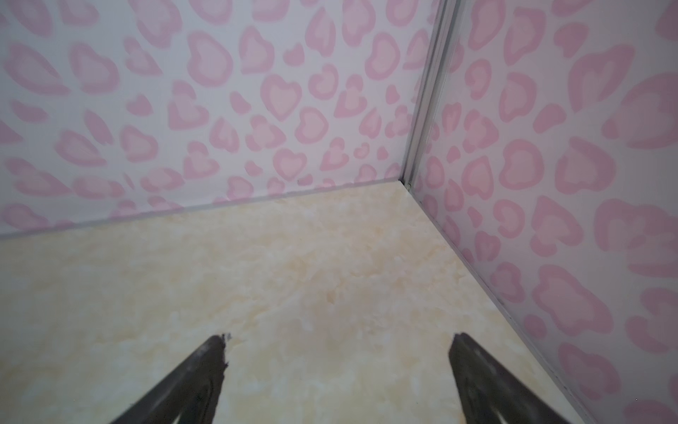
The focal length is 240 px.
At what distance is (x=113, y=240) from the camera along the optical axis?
42.5 centimetres

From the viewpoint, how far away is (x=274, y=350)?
0.307 m

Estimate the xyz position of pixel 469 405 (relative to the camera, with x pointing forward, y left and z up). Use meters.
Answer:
(0.081, -0.046, -0.062)

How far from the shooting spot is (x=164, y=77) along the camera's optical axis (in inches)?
14.85

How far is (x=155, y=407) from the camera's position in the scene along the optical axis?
6.1 cm

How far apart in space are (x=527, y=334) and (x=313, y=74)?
547mm

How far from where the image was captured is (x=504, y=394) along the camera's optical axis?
0.065 meters

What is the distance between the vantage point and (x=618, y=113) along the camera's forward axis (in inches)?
9.82

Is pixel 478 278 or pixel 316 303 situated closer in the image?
pixel 316 303

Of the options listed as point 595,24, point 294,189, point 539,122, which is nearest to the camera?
point 595,24

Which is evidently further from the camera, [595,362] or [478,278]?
[478,278]

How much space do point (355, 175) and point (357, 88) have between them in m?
0.187

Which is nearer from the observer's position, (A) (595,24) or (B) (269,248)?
(A) (595,24)

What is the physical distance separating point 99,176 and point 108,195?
0.042 meters

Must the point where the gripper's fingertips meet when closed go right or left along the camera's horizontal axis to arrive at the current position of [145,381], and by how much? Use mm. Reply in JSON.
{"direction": "left", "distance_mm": 224}

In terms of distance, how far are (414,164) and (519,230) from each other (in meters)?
0.272

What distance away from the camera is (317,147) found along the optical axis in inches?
20.46

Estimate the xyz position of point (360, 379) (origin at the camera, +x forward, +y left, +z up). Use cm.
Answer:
(28.8, -2.9, -18.9)

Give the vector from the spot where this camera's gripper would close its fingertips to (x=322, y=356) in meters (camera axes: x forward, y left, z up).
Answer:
(0.210, 0.018, -0.122)

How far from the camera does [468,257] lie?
479mm

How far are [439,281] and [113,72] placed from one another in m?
0.589

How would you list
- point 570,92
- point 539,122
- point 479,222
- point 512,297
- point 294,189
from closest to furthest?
1. point 570,92
2. point 539,122
3. point 512,297
4. point 479,222
5. point 294,189

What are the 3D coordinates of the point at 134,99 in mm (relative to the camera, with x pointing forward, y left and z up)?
(383, 328, 171)

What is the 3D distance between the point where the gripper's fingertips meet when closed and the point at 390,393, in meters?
0.245

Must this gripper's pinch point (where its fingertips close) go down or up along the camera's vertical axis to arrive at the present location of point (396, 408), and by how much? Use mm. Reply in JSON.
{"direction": "down", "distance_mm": 157}

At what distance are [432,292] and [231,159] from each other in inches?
17.36

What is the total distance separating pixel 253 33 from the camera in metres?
0.374
